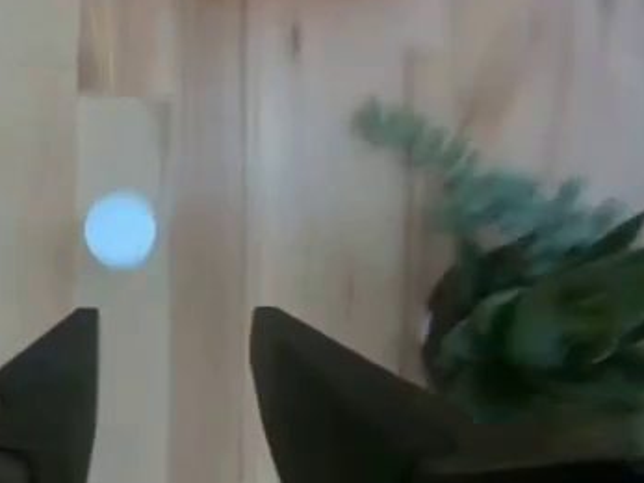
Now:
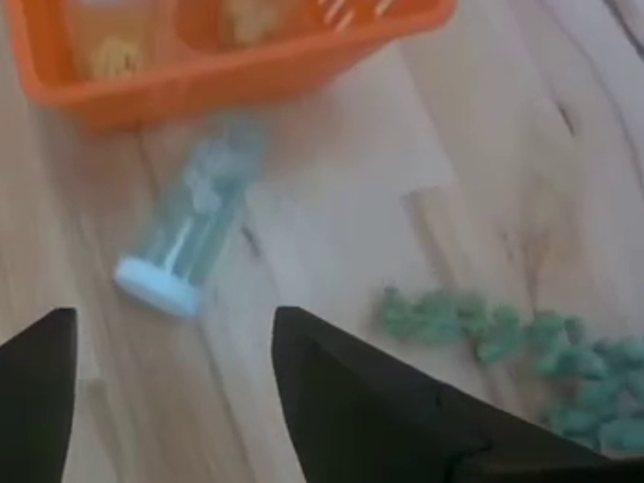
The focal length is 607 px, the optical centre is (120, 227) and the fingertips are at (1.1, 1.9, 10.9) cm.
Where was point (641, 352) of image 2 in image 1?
[505, 174]
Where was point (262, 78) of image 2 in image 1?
out of view
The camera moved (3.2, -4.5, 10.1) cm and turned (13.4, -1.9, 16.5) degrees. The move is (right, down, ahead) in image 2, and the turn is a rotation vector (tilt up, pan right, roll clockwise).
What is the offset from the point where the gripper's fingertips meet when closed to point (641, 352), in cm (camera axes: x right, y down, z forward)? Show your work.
Same point in image 1: (505, 174)
Lens distortion: small
With the camera's turn undone = (505, 174) rotated by (-13.4, 1.9, -16.5) degrees = (517, 203)
Shift in y = 203 - 352 = -149 px
Pixels from centre = 203 - 227 = -24 px
Depth = (focal length × move down - pixels from centre × move ahead) / shift = (607 × (-4.5) - (-24) × 10.1) / (-149) = (-2731.5 - (-242.4)) / (-149) = -2489.1 / (-149) = 16.7 cm
Right of the camera ≈ 14.6 cm
Down from the camera ≈ 3.5 cm
From the fingertips = (right, down, depth) - fingertips = (14.6, 3.5, 16.7) - (1.1, 1.9, 10.9) = (13.5, 1.6, 5.8) cm
Would closing now pinch that exact spot? no
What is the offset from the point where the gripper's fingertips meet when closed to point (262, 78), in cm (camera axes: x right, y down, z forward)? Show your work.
Same point in image 1: out of view, so can't triangulate
Depth ≈ 17.3 cm
Right of the camera = (x - centre x) × depth / focal length = (262 - 120) × 17.3 / 607 = 4.0 cm
Down from the camera = (y - centre y) × depth / focal length = (78 - 227) × 17.3 / 607 = -4.2 cm
From the fingertips = (right, down, depth) - fingertips = (4.0, -4.2, 17.3) - (1.1, 1.9, 10.9) = (2.9, -6.1, 6.4) cm
Would closing now pinch that exact spot? no
